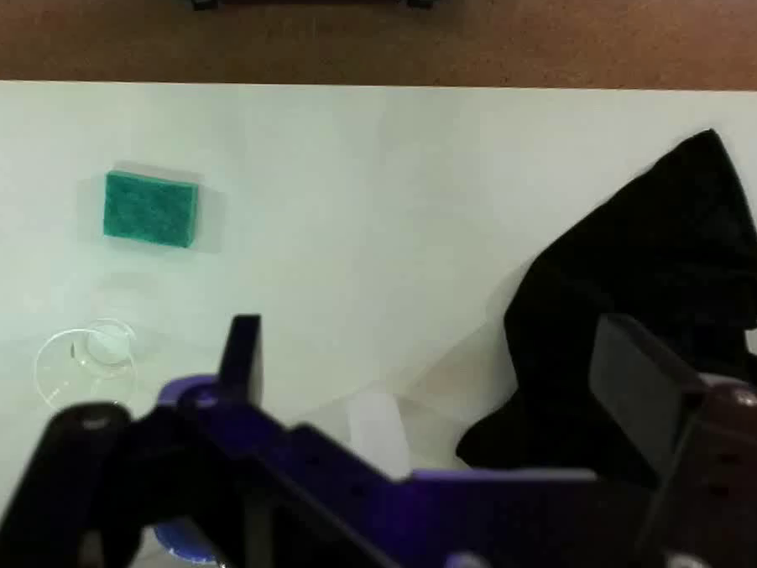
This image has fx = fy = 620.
- What's the actual width across the green sponge (millimeters)? A rough figure will do.
- I'd say 86 millimetres.
- Can you tell how far the green sponge is from the camera (millimeters)? A rough figure will do.
- It's about 579 millimetres away.
- what's the real distance the green sponge at (150, 210) to the bottle at (377, 434)
In millimeters, please. A rough figure will do.
- Roughly 300 millimetres in a straight line.
